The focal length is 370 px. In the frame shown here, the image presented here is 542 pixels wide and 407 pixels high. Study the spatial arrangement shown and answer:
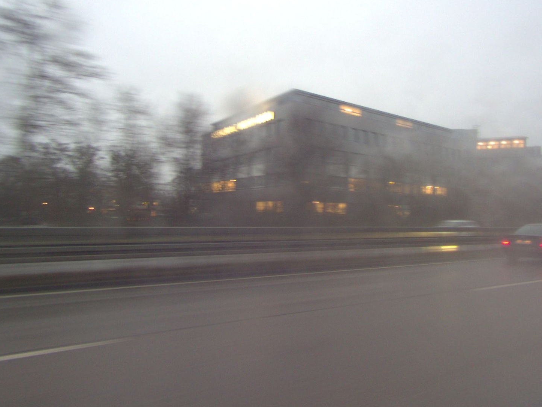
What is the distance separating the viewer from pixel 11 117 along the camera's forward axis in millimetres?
23954

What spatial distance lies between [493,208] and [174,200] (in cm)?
2039

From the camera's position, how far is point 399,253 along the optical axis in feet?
43.8

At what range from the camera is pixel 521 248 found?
12.0 m

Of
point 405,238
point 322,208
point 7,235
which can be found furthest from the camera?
point 322,208

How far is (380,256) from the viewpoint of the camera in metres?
12.7

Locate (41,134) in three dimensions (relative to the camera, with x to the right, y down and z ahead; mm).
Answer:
(-19435, -5627, 30817)

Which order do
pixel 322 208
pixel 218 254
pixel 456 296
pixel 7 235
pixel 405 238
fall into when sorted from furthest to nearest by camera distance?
pixel 322 208 → pixel 405 238 → pixel 218 254 → pixel 7 235 → pixel 456 296

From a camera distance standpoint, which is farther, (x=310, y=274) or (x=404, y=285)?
(x=310, y=274)

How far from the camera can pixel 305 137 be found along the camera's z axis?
34519 mm

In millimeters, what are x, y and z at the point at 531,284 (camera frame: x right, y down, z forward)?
(5837, 1736, 8494)

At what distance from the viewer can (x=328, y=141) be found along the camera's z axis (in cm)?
3802

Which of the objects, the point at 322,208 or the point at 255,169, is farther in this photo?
the point at 255,169

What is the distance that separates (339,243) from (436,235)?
5244mm

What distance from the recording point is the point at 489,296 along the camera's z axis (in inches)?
279

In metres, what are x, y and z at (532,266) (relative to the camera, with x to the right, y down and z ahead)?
(8.08, 1.87, 11.74)

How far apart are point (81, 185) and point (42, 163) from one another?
10.6 feet

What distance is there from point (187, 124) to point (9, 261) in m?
23.6

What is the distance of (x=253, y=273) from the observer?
30.8 ft

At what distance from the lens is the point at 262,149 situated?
109ft

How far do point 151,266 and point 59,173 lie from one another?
23848 millimetres

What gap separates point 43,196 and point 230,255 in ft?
66.8

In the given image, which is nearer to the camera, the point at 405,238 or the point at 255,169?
the point at 405,238
